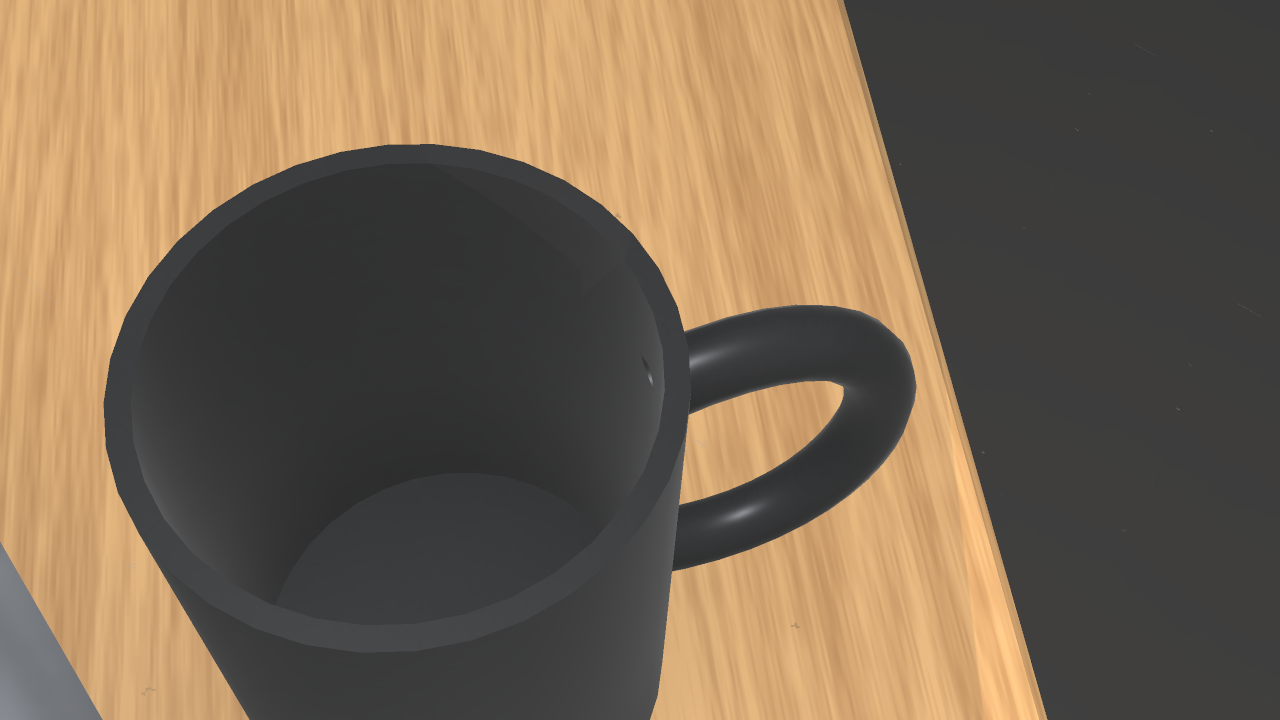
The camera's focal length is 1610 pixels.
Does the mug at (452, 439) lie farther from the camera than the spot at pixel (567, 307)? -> Yes.
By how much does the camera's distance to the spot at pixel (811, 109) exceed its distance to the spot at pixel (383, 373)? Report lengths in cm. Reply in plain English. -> By about 7.9 centimetres.
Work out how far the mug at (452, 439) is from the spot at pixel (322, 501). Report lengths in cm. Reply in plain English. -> approx 2.3 centimetres
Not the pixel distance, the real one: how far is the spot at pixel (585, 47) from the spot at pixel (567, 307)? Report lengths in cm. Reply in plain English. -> It comes to 12.4 centimetres.
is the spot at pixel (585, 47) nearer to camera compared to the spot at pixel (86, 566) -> No.
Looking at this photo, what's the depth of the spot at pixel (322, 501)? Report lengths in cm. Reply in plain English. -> 25.9 centimetres, roughly.
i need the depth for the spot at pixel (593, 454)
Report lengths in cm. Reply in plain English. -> Roughly 24.6 centimetres.
